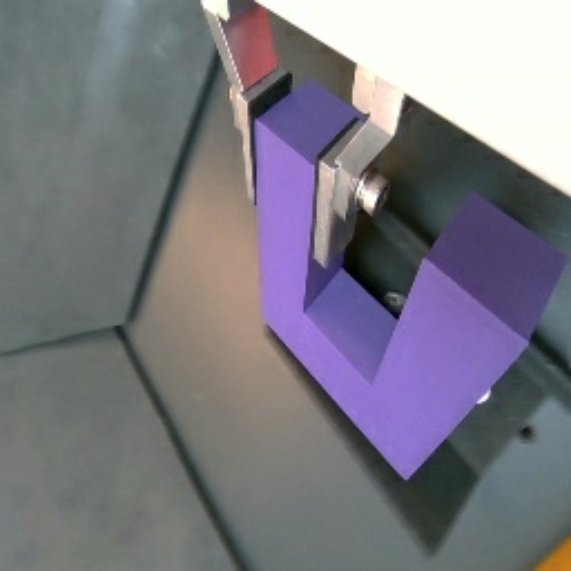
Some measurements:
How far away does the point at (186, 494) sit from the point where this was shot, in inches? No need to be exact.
Looks like 11 in.

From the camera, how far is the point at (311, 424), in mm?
Somewhere near 236 mm.

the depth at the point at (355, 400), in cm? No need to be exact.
17 cm.

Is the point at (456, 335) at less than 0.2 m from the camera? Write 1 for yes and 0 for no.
1

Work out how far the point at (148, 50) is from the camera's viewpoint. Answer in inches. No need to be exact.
About 10 in from the camera.

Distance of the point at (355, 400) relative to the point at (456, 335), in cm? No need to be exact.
It's about 7 cm.

